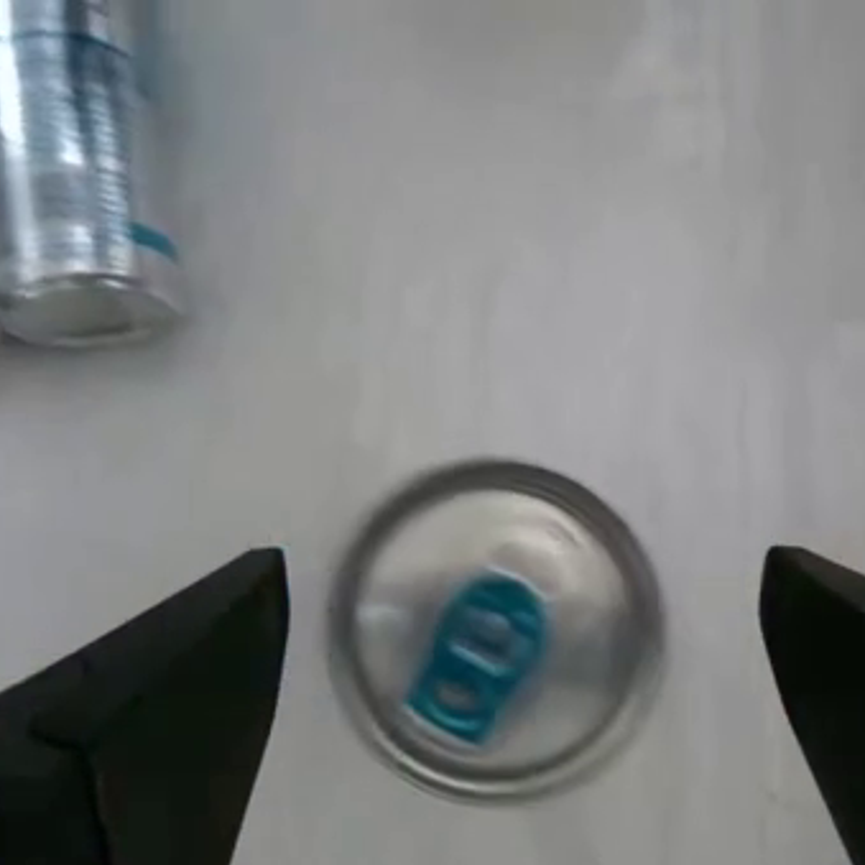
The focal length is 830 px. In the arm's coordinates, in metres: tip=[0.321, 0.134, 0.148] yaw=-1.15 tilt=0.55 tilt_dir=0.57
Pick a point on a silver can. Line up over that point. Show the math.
Silver can: pixel (496, 611)
Where the gripper would land: (530, 604)
Offset right in the image ≈ -0.005 m
Offset up in the image ≈ -0.001 m
Image right, in the arm's axes = (cos(yaw), sin(yaw)) = (cos(-1.15), sin(-1.15)) = (0.408, -0.913)
Image up, in the arm's axes = (-sin(yaw), cos(yaw)) = (0.913, 0.408)
Move = offset right × image right + offset up × image up = -0.005 × (0.408, -0.913) + (-0.001) × (0.913, 0.408) = (-0.003, 0.004) m
New position = tip + move = (0.321, 0.134) + (-0.003, 0.004) = (0.318, 0.138) m
Length of the move = √((-0.003)² + 0.004²) = 0.005 m
Lined up to begin with (within 0.02 m)? 0.005 < 0.02, so yes
